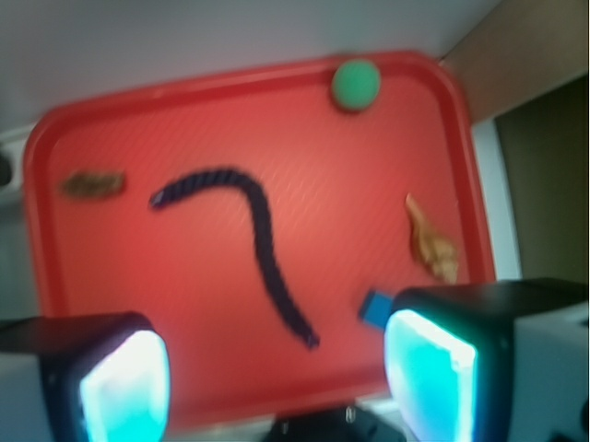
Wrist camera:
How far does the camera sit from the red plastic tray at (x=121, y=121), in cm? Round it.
27 centimeters
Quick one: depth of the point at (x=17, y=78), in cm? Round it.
21 centimeters
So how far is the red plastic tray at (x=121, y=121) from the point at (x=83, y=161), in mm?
50 millimeters
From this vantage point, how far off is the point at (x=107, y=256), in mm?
263 millimeters
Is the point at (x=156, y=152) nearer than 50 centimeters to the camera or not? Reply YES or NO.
YES
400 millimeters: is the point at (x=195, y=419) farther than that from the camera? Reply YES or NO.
NO
